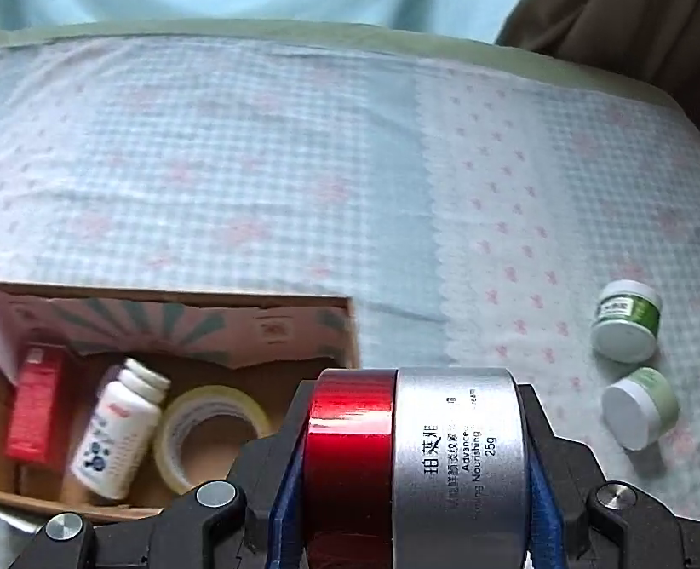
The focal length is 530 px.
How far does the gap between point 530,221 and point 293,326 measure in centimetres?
31.4

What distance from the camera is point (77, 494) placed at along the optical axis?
0.375 metres

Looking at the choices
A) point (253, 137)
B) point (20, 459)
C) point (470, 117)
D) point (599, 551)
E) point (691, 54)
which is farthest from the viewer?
point (691, 54)

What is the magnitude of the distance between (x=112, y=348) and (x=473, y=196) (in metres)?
0.418

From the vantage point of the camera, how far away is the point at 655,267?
55.0 centimetres

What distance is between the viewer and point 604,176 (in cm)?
62.4

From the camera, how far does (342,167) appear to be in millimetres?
591

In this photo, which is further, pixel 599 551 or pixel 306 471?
pixel 306 471

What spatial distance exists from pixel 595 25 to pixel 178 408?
822 millimetres

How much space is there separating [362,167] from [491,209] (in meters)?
0.156

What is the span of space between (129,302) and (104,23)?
2.043ft

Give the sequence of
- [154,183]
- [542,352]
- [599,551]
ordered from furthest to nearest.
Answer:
1. [154,183]
2. [542,352]
3. [599,551]

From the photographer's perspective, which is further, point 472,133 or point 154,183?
point 472,133

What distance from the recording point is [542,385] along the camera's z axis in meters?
0.470

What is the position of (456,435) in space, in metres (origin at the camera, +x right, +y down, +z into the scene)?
(0.019, 0.028, 0.092)

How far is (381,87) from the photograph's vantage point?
67.1cm

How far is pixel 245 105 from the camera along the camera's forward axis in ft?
2.071

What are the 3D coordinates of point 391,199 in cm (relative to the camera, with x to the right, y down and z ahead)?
(4.5, -9.3, 57.2)

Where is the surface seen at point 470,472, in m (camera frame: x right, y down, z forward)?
(0.021, 0.033, 0.087)

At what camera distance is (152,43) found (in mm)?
688

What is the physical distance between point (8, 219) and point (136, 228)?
174 mm

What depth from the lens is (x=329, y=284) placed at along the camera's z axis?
0.507 m
